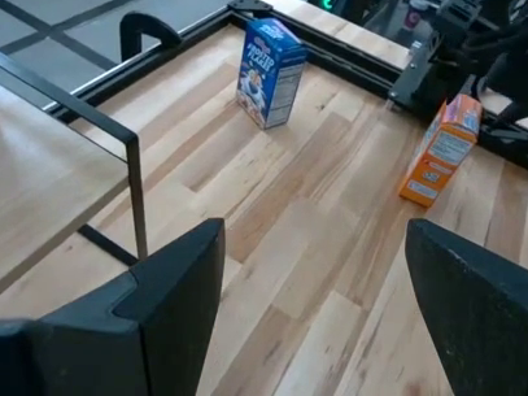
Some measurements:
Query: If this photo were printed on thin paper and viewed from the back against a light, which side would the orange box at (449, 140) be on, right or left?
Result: left
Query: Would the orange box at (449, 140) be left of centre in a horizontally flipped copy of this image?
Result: yes
